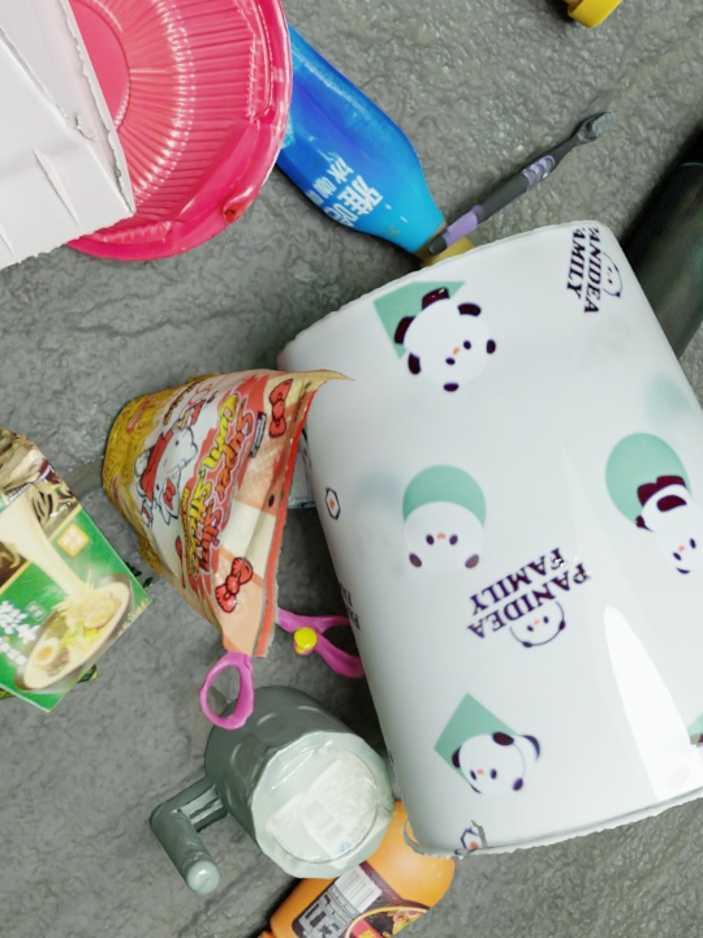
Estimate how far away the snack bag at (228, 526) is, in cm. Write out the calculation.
Edges: (315, 370), (231, 652)
Real size across the line of sight ≈ 14.5 cm
Size in the image = √((315 - 231)² + (652 - 370)²) = 294 px
Focal length ≈ 1190 px
Distance from the camera = focal length · real size / size in the image = 1190 · 14.5 / 294 = 58.7 cm
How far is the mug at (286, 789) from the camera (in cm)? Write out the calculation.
Edges: (337, 718), (194, 892)
Real size across the line of sight ≈ 12.4 cm
Size in the image = √((337 - 194)² + (892 - 718)²) = 225 px
Distance from the camera = focal length · real size / size in the image = 1190 · 12.4 / 225 = 65.6 cm
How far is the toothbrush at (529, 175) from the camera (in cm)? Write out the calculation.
Edges: (423, 257), (612, 113)
Real size across the line of sight ≈ 14.1 cm
Size in the image = √((612 - 423)² + (257 - 113)²) = 238 px
Distance from the camera = focal length · real size / size in the image = 1190 · 14.1 / 238 = 70.5 cm
